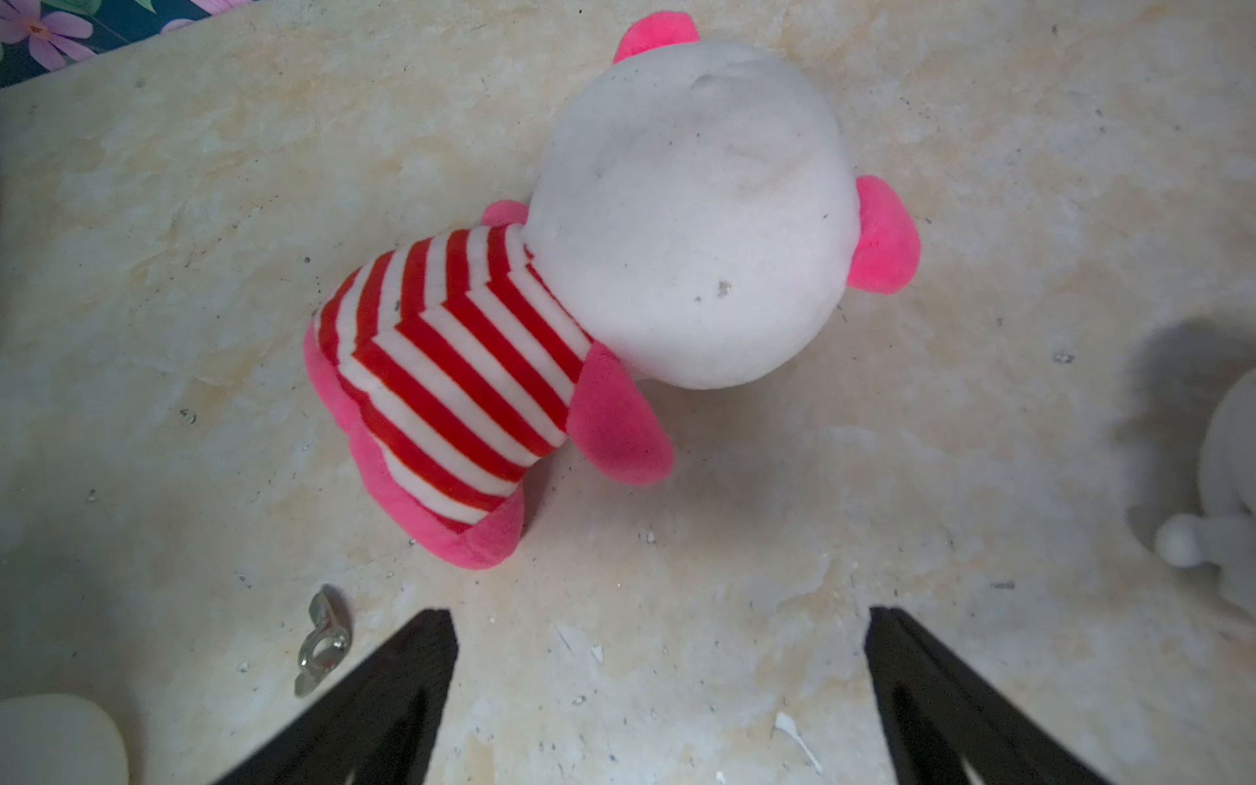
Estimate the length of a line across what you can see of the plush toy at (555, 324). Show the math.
Actual size: about 17.0 cm
Edges: (363, 478), (829, 107)
Apparent size = sqrt((829 - 363)^2 + (478 - 107)^2) = 596 px
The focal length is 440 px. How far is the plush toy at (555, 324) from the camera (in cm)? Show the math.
Distance = focal length * actual size / apparent size = 440 * 17.0 / 596 = 12.6 cm
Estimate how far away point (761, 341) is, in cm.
12.8
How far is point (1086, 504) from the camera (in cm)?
15.8
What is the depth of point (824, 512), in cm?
16.8
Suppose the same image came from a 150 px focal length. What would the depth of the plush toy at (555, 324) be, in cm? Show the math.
Distance = focal length * actual size / apparent size = 150 * 17.0 / 596 = 4.3 cm
